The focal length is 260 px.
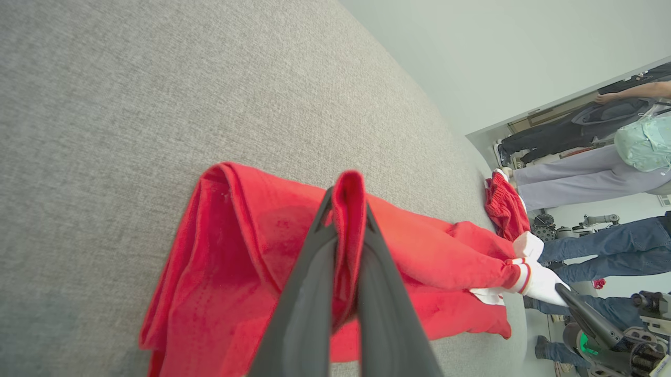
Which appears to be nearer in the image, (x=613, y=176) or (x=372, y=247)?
(x=372, y=247)

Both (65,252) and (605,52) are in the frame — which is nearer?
(65,252)

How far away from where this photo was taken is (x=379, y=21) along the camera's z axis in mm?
594

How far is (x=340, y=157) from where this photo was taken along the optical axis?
20.4cm

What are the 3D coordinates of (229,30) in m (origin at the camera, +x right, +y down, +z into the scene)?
(-0.067, -0.096, 0.162)

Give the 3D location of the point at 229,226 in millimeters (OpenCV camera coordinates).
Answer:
(-56, 24, 135)

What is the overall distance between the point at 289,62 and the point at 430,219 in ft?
0.677

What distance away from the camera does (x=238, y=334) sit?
5.01 inches

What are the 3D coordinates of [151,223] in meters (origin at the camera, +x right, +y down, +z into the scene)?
(-0.080, 0.019, 0.111)

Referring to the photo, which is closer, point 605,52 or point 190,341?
point 190,341

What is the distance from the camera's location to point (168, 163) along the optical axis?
12.0 cm

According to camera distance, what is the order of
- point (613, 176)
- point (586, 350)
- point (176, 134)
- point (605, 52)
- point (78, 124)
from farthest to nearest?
point (613, 176), point (605, 52), point (586, 350), point (176, 134), point (78, 124)

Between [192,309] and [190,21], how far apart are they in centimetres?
15.5

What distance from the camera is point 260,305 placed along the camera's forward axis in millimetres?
136

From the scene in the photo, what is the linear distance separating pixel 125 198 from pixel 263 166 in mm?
68

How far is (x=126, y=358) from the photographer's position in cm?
9.8

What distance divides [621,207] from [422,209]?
2484mm

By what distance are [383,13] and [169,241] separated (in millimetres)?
646

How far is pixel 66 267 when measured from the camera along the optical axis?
90 mm

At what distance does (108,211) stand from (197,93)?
7.2 centimetres

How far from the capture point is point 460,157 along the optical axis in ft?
1.405

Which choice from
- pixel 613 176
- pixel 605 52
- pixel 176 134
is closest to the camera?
pixel 176 134

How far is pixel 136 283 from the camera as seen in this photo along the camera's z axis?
104 mm
